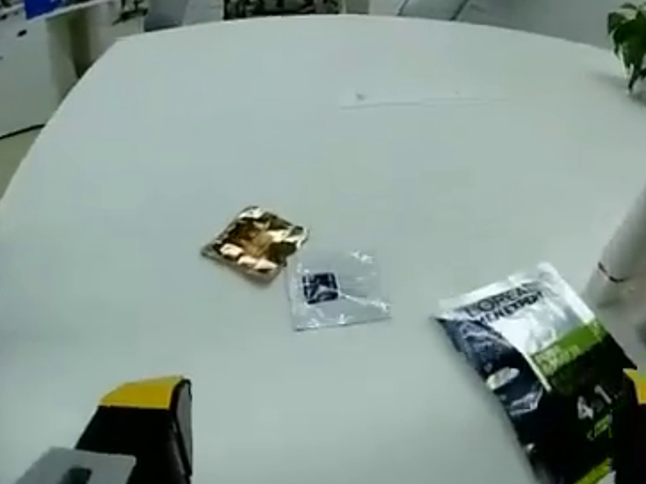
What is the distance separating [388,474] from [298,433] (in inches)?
2.08

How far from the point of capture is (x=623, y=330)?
217mm

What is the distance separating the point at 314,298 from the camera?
254mm

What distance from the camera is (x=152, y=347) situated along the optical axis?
0.22 metres

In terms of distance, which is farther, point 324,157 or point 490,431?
point 324,157

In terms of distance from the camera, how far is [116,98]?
0.50 metres

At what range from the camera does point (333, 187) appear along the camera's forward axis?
0.34 meters

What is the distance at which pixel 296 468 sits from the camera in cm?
17.3

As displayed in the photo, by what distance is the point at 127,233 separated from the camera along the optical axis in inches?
11.62

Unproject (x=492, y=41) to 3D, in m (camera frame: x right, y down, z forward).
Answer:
(0.438, -0.543, 0.837)

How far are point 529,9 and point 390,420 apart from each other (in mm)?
3335

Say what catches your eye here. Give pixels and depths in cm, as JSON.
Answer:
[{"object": "white bench", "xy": [360, 137], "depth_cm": 40.8}]

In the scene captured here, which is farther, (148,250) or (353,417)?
(148,250)

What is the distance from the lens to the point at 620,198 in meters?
0.34

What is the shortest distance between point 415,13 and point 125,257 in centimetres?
119.5

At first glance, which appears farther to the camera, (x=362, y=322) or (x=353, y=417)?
(x=362, y=322)

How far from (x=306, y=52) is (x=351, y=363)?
0.59 metres

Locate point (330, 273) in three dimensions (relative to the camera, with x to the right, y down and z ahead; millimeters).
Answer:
(5, 22, 270)
